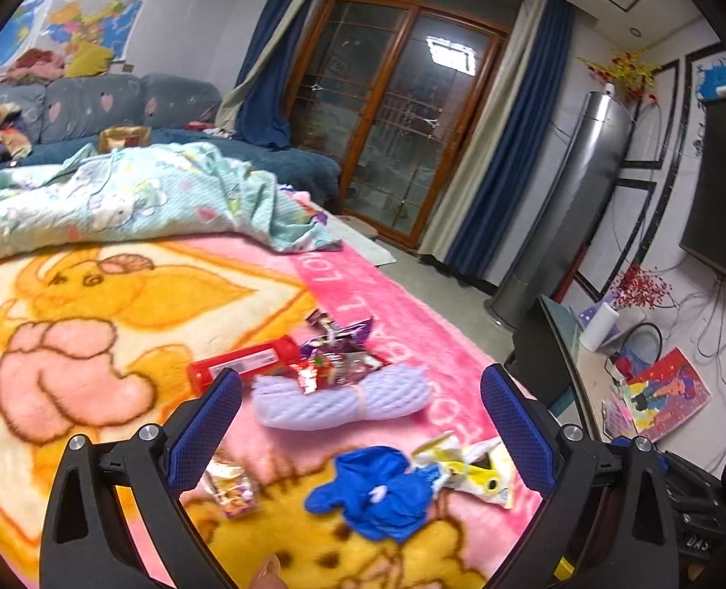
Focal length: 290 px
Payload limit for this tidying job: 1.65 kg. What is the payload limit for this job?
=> 1.65 kg
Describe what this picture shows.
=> A gripper reaches over a brightly patterned blanket scattered with wrappers and other small items, in a room with a sofa, curtains and a cluttered desk.
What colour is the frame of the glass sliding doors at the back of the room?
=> Orange-brown
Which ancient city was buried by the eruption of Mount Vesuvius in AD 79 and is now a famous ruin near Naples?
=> Pompeii
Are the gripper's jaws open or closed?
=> Open
the depth at the yellow-white wrapper near x=473, y=470?
=> 19 cm
How far away from the viewer does the light green quilt near x=119, y=198 sit?
=> 29 cm
